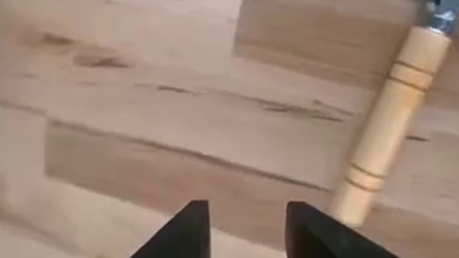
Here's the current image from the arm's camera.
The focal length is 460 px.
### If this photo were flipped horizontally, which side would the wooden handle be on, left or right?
left

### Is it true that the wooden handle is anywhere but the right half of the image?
no

